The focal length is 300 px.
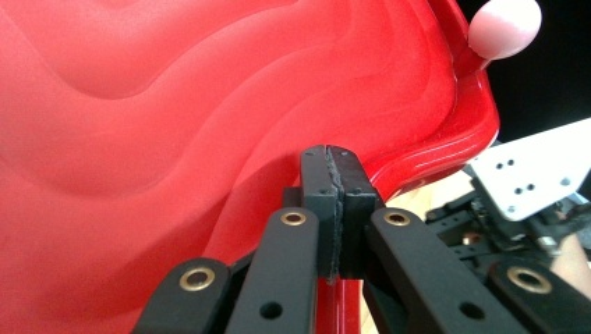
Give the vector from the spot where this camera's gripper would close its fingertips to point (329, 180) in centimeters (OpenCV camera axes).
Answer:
(0.0, -0.3, -2.5)

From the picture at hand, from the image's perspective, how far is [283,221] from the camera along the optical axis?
0.073m

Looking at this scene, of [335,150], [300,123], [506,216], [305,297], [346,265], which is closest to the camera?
[305,297]

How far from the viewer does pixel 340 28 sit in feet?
0.458

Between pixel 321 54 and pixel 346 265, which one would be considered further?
pixel 321 54

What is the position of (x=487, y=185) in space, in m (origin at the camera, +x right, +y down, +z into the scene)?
(0.128, 0.013, 0.199)

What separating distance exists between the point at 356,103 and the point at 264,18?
2.17 inches

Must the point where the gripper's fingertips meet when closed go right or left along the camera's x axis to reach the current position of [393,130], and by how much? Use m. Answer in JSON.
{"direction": "right", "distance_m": 0.038}

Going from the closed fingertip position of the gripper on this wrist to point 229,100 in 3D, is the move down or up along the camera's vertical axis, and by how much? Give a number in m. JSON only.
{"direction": "up", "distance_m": 0.031}

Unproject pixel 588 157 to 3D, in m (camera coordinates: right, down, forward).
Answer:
(0.175, -0.005, 0.178)

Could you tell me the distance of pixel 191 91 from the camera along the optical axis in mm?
106

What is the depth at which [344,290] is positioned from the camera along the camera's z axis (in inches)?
3.43

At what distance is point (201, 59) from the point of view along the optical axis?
10.8 centimetres

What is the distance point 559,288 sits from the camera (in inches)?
2.11

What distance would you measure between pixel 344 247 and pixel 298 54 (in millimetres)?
85

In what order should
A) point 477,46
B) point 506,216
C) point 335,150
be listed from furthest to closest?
1. point 506,216
2. point 477,46
3. point 335,150

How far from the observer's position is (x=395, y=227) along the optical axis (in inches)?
2.78

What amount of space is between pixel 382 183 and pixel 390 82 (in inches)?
2.78

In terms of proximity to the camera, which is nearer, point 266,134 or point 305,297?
point 305,297

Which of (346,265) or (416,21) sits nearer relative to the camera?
(346,265)

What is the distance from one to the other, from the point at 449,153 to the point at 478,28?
72 millimetres

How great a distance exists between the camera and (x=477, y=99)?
0.530ft

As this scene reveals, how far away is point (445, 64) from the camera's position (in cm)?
17.3

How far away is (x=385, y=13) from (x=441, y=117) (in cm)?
6.2

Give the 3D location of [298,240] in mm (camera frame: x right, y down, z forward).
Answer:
(1, 16, 66)

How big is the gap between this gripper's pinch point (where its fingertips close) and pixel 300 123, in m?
0.030
